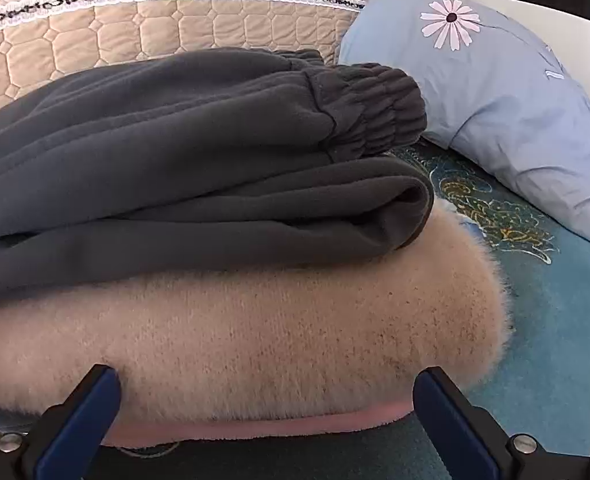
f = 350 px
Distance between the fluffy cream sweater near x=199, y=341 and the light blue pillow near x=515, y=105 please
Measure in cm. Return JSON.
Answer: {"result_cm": 62.9}
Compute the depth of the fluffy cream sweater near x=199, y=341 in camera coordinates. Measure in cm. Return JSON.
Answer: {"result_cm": 10.1}
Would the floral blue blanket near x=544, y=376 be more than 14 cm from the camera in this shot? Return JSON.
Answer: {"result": true}
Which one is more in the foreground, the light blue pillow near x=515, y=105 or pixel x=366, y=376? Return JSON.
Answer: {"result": "pixel x=366, y=376"}
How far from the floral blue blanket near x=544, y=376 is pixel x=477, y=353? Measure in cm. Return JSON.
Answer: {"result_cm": 19.0}
